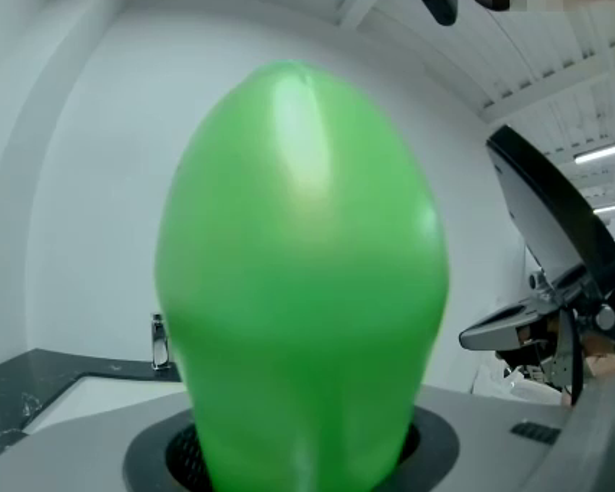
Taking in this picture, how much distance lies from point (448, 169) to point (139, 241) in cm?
163.2

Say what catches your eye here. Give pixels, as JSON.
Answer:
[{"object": "bottle", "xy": [302, 318]}]

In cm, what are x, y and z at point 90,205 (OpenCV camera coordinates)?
(-67.4, -14.4, 49.6)

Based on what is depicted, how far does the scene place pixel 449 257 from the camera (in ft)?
3.734

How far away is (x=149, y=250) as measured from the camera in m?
0.568

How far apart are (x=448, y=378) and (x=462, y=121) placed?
191.0 cm

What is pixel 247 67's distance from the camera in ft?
2.536

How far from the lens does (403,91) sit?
1.177 meters

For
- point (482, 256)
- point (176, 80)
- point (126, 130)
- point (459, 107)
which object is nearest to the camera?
point (126, 130)

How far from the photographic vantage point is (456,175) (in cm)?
128.7

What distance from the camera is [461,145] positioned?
139.2 centimetres

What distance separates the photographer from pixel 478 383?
122.0cm

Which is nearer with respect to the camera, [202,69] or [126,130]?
[126,130]

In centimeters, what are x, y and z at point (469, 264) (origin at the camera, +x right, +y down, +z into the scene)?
(105.0, 10.3, 124.3)

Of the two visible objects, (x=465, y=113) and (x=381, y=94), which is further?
(x=465, y=113)

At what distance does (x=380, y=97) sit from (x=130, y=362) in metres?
1.609

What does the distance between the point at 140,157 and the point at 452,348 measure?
5.776ft

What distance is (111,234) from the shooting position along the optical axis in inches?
20.54
